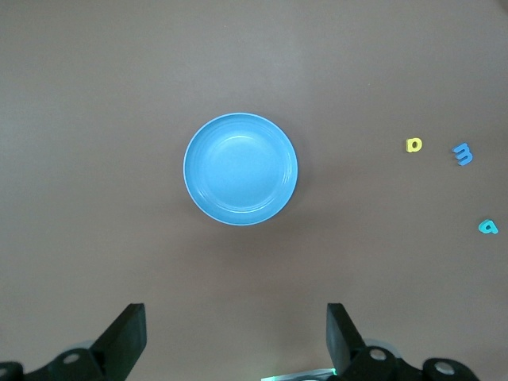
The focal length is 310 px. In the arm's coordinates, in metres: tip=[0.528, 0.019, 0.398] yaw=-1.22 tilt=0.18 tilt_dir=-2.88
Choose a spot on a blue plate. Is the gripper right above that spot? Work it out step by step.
Blue plate: pixel (240, 166)
Going straight down, the gripper lands at: (253, 169)
Error right in the picture ≈ -0.023 m
Error up in the picture ≈ 0.007 m
Picture right, in the arm's axes = (cos(yaw), sin(yaw)) = (cos(-1.22), sin(-1.22)) = (0.344, -0.939)
Picture up, in the arm's axes = (-sin(yaw), cos(yaw)) = (0.939, 0.344)
Move = error right × picture right + error up × picture up = -0.023 × (0.344, -0.939) + 0.007 × (0.939, 0.344) = (-0.001, 0.024) m
New position = tip + move = (0.528, 0.019) + (-0.001, 0.024) = (0.527, 0.043) m
Length of the move = √((-0.001)² + 0.024²) = 0.024 m
Lined up (within 0.02 m)? 0.024 ≥ 0.02, so no
